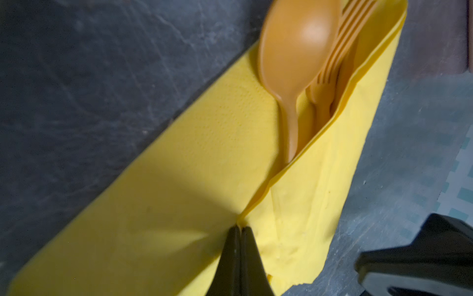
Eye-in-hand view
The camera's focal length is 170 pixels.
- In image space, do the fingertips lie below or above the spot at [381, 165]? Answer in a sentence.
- The fingertips appear below the spot at [381, 165] in the 2D image.
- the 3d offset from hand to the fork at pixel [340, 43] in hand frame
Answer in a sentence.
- To bring the fingertips to the fork at pixel [340, 43], the gripper must move 2.0 in right, 3.6 in up and 1.2 in forward.
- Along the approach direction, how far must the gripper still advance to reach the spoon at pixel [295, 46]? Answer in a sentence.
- In the gripper's forward direction, the gap from the tips to the spoon at pixel [295, 46] measures 0.7 in.
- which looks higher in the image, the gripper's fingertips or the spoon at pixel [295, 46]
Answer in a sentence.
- In the image, the spoon at pixel [295, 46] appears higher than the gripper's fingertips.
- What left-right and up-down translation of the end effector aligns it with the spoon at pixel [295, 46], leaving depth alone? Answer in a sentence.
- The sideways and vertical offset from the gripper's axis to the spoon at pixel [295, 46] is 1.0 in right and 3.6 in up.
